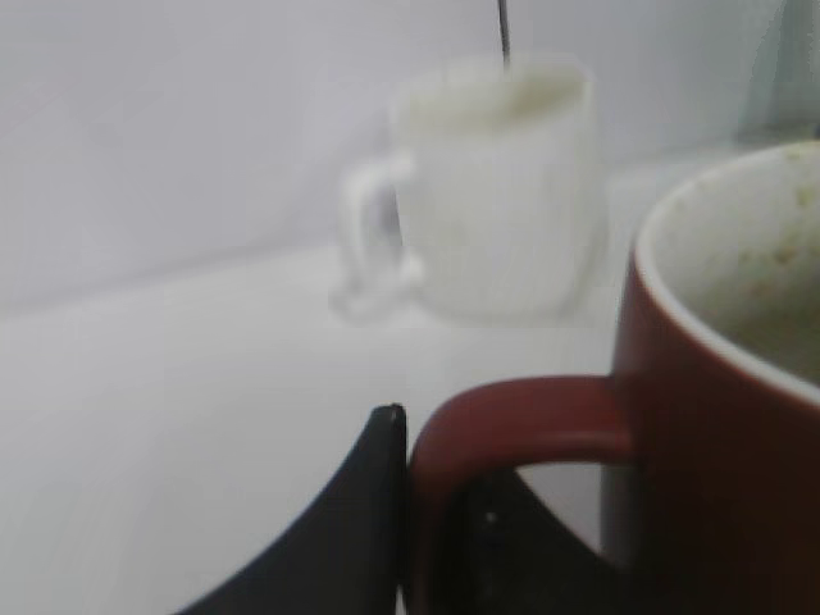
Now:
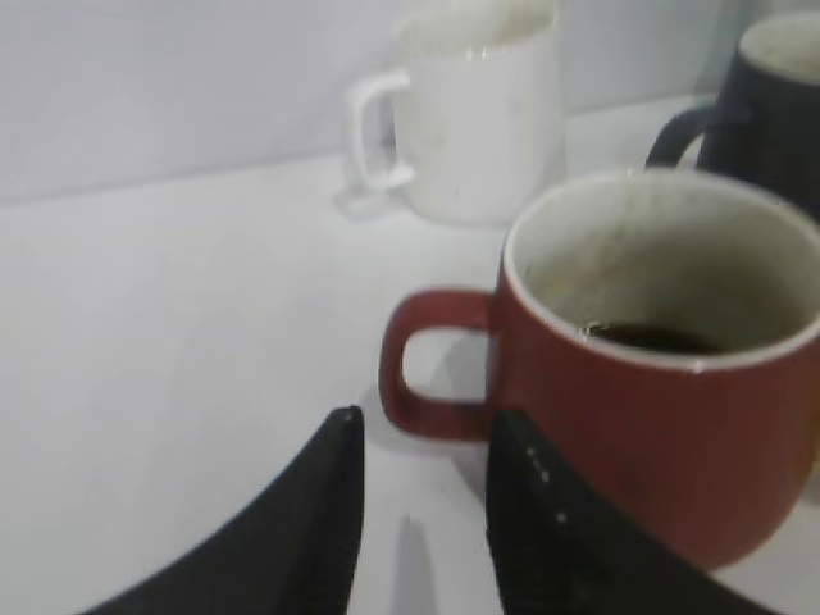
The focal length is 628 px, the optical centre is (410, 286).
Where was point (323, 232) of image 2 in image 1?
[320, 348]
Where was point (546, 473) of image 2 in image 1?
on the gripper
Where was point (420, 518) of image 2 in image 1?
out of view
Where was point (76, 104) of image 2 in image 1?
[17, 212]
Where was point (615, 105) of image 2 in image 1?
[645, 162]
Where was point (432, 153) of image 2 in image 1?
[448, 247]
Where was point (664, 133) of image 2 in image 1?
hidden
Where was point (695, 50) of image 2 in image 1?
[732, 94]
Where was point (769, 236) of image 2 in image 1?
out of view
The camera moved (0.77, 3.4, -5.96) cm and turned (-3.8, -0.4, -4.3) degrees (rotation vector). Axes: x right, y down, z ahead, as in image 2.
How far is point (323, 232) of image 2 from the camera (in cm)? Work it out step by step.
Same point in image 1: (320, 348)
Lens distortion: small
With the camera's turn undone = (320, 348) rotated by (3.8, 0.4, 4.3) degrees = (322, 299)
Parallax in y = 299 - 232 = 67 px
Pixels from centre = 299 - 286 = 13 px
Depth = (focal length * move down - pixels from centre * move ahead) / parallax = (628 * 3.4 - 13 * (-5.96)) / 67 = (2135.2 - (-77.48)) / 67 = 2212.68 / 67 = 33.0 cm
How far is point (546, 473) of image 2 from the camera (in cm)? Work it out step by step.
Same point in image 1: it moves with the camera, so can't triangulate
Depth by eye: about 9.1 cm
